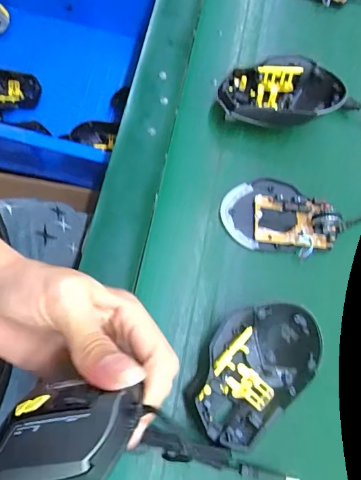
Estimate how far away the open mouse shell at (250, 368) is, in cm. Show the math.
Opposite edges: (311, 313), (204, 429)
True size ≈ 12.5 cm
Size in pixels = sqrt((311 - 204)^2 + (429 - 313)^2) = 158 px
Focal length ≈ 380 px
Distance = focal length * true size / size in pixels = 380 * 12.5 / 158 = 30.1 cm
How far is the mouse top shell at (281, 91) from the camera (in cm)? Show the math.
Opposite edges: (224, 112), (338, 78)
True size ≈ 12.1 cm
Size in pixels = sqrt((338 - 224)^2 + (112 - 78)^2) = 119 px
Distance = focal length * true size / size in pixels = 380 * 12.1 / 119 = 38.6 cm
